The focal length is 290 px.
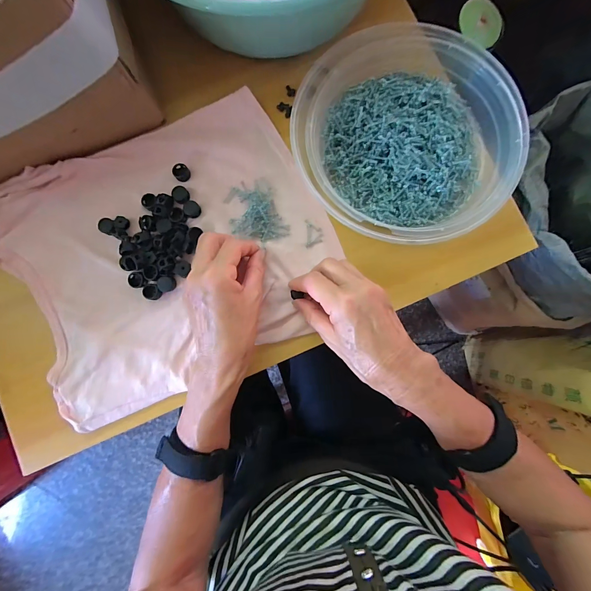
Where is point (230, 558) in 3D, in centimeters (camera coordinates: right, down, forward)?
(-6.7, 27.2, 30.4)

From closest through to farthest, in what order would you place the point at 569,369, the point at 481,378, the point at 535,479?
the point at 535,479 → the point at 569,369 → the point at 481,378

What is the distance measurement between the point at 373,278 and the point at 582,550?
0.898 ft

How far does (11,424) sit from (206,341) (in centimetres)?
25.2

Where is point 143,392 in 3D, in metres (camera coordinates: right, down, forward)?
(-0.156, 0.101, 0.304)

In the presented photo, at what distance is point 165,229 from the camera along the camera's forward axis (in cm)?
31.5

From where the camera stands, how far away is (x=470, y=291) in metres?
0.582

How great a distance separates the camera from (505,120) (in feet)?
0.961

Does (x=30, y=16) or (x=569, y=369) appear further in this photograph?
(x=569, y=369)

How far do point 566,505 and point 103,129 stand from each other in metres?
0.543

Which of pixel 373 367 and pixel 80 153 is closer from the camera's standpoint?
pixel 373 367

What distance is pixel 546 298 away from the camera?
1.560 feet

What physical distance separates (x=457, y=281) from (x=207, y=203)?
0.917 feet

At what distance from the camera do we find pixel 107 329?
0.313 metres

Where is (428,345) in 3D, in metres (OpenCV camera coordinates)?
(0.371, 0.140, 0.820)

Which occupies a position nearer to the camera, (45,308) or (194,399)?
(194,399)

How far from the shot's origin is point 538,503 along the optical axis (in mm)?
240

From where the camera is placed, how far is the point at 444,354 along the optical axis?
82.0cm

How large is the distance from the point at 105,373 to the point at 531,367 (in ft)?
2.432

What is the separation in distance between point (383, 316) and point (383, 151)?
0.576 feet

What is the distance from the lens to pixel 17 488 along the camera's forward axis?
2.427ft

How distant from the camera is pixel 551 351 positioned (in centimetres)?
60.9

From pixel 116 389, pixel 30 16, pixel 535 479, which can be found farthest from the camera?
pixel 116 389
